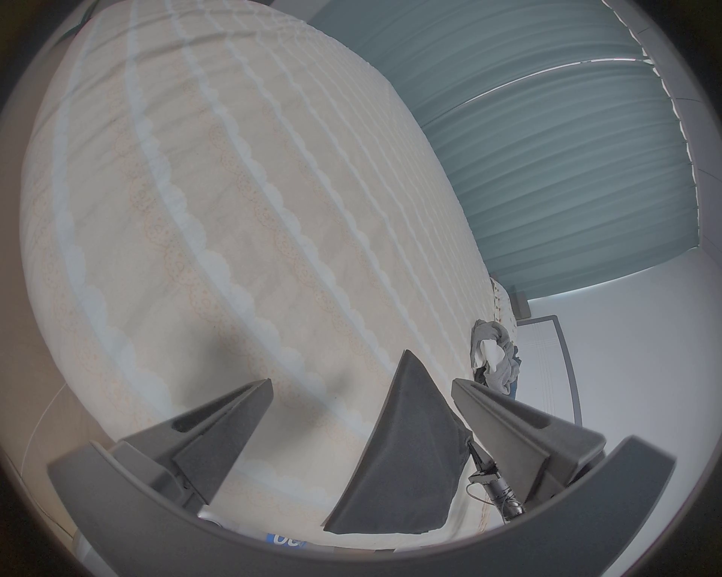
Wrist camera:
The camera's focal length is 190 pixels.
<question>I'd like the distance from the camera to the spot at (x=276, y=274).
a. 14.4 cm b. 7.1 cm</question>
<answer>a</answer>
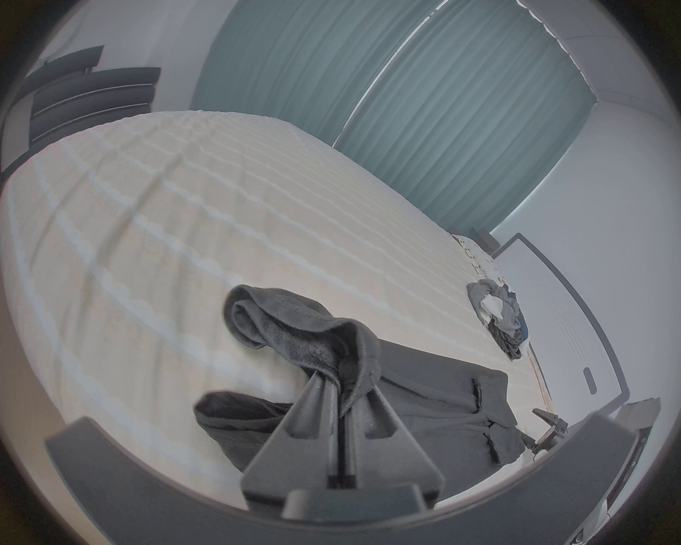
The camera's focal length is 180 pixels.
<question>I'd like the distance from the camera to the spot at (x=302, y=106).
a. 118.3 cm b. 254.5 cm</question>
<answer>a</answer>
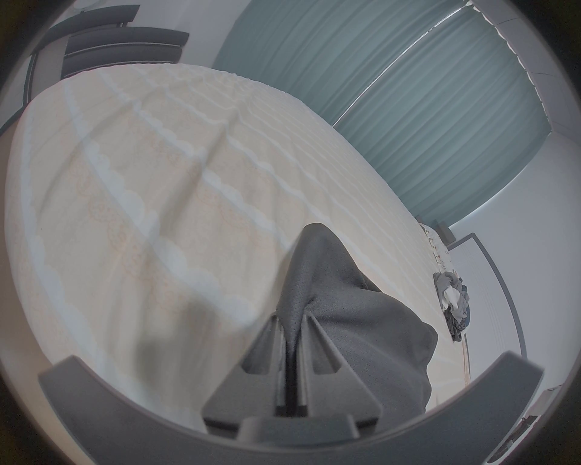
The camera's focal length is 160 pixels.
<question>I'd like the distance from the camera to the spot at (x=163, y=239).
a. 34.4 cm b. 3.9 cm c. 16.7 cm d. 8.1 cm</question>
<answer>d</answer>
